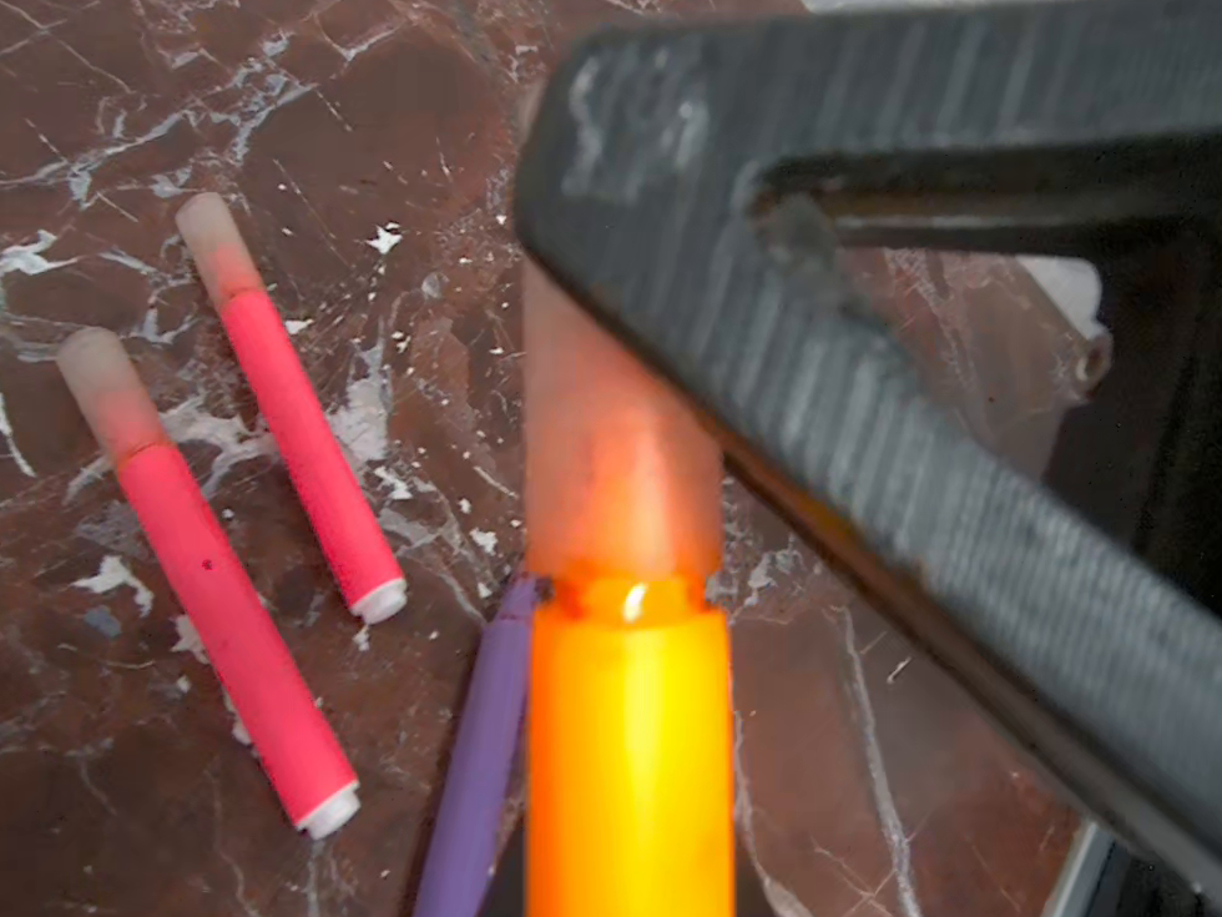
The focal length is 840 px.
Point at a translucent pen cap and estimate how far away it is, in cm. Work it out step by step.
Pixel: (216, 243)
Opposite edges: (194, 197), (237, 292)
Size in the image = √((237 − 194)² + (292 − 197)²) = 104 px
Physical size ≈ 3.3 cm
Distance = focal length × physical size ÷ size in the image = 840 × 3.3 ÷ 104 = 26.7 cm
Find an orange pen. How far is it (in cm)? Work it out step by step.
Pixel: (631, 721)
Opposite edges: (528, 700), (729, 699)
Size in the image = √((729 − 528)² + (700 − 699)²) = 201 px
Physical size ≈ 1.4 cm
Distance = focal length × physical size ÷ size in the image = 840 × 1.4 ÷ 201 = 5.9 cm
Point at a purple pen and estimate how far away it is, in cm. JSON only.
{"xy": [457, 867], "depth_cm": 20.0}
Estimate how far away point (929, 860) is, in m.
0.28
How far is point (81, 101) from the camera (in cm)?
27.1
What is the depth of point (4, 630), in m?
0.19
